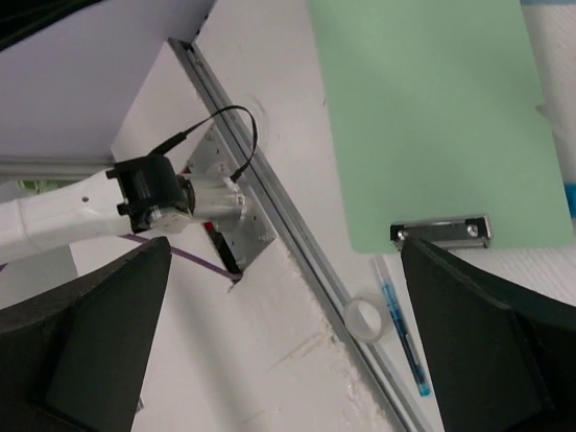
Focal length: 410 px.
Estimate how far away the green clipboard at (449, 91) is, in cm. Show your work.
Physical size ≈ 20.9 cm
Endpoints: (329, 113), (537, 75)
Apparent size = √((537 − 329)² + (113 − 75)²) = 211 px
Distance from the camera = focal length × physical size / apparent size = 410 × 20.9 / 211 = 40.6 cm
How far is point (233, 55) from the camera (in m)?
0.586
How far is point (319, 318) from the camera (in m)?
0.482
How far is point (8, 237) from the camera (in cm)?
39.7
